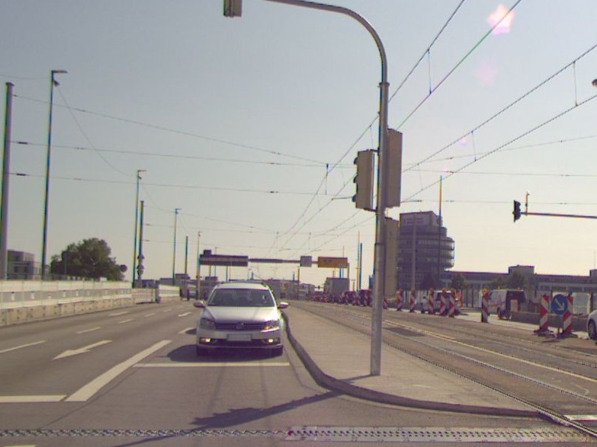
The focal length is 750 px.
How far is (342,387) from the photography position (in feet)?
33.4

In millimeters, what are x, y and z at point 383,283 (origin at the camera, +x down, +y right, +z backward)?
(880, 1310, -11391)

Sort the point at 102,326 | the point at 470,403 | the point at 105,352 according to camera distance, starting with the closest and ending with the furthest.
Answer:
the point at 470,403 → the point at 105,352 → the point at 102,326

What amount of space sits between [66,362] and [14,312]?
1567 cm

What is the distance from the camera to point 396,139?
11.8m

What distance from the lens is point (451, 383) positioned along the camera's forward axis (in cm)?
992

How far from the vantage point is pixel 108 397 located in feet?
31.6

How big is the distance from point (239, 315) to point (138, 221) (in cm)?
6610

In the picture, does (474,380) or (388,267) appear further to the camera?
(388,267)

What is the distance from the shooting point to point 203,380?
11.0 metres

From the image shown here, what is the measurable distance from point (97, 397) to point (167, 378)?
67.6 inches

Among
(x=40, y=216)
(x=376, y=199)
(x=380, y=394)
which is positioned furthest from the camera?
(x=40, y=216)

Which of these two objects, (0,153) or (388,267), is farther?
(0,153)

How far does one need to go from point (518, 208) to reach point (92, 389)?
29.5 metres

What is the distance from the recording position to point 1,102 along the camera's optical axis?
3556 centimetres

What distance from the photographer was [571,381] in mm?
10517

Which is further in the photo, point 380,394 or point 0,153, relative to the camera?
point 0,153

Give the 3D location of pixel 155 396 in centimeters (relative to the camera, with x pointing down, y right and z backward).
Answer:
(208, -175, -961)

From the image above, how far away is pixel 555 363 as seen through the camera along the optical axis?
13.0 m

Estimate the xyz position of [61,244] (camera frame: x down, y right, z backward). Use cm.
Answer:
(124, -1369, -4647)

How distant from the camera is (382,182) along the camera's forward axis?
11578mm

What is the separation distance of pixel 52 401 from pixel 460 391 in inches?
193

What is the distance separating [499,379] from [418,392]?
6.56ft
